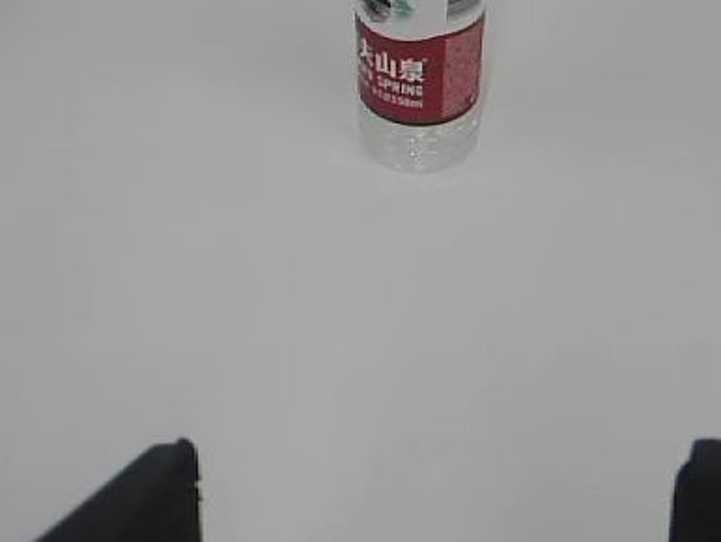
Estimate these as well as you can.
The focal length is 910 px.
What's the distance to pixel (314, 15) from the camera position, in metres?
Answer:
0.570 m
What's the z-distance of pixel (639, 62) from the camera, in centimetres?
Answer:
53.9 cm
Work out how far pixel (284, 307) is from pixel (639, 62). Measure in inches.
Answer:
10.6 in
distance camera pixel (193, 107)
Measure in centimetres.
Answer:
51.9 cm
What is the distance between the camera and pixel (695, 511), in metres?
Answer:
0.104 m
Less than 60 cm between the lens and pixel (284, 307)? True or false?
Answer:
True
